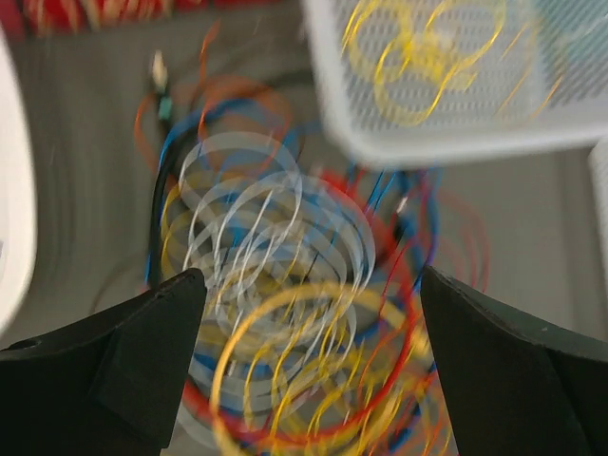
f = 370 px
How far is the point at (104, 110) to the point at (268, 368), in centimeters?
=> Estimated: 24.4 cm.
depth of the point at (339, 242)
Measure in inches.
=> Around 13.3 in.
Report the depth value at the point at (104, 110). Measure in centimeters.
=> 29.1 cm or so.
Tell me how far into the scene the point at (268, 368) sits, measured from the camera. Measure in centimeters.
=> Its depth is about 30.4 cm.
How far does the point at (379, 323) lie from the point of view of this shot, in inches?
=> Around 13.5 in.
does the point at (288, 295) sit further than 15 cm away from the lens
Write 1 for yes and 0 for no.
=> 1
